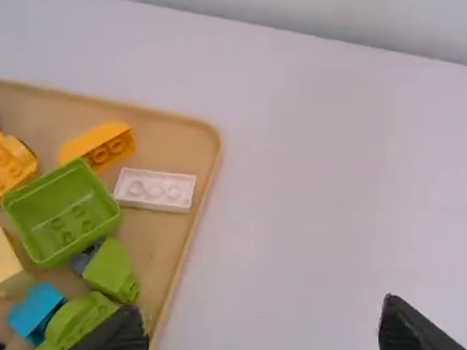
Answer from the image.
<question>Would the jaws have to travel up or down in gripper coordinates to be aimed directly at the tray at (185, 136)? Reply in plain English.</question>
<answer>Shift down.</answer>
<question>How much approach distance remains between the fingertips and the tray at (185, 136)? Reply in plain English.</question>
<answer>29.1 cm from the fingertips.</answer>
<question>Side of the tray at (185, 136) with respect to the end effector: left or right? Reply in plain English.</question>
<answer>I'd say left.</answer>
